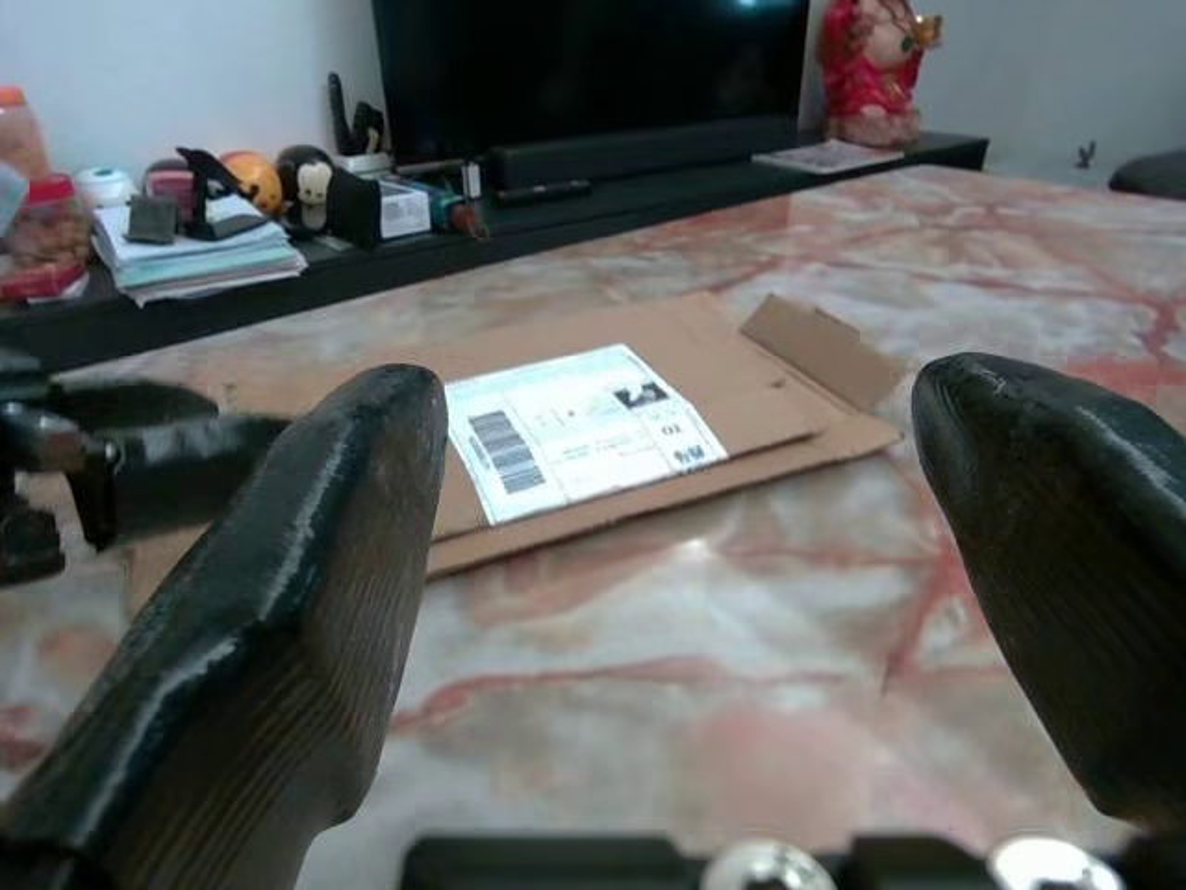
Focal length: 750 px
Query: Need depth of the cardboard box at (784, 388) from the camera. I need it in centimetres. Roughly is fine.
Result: 35 centimetres.
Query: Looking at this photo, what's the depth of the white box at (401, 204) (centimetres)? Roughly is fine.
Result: 112 centimetres.
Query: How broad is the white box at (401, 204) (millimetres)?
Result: 75 millimetres.
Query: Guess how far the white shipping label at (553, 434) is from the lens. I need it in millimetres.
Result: 309 millimetres.
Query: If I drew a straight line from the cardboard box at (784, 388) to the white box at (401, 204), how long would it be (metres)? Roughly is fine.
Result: 0.92 metres.
